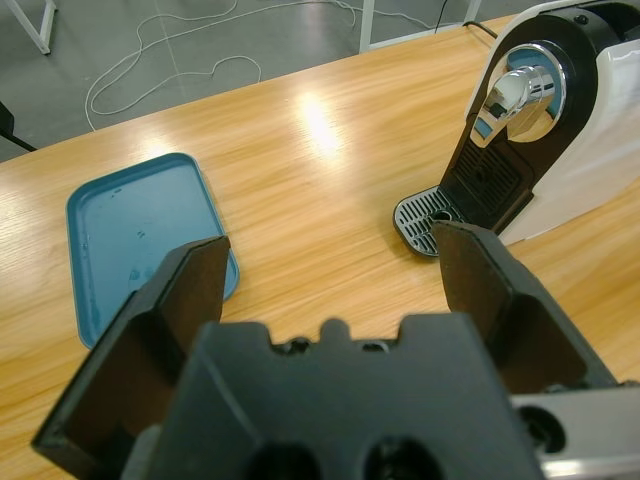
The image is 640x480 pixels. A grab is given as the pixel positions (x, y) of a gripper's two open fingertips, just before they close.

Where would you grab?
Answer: [[121, 165], [123, 191]]

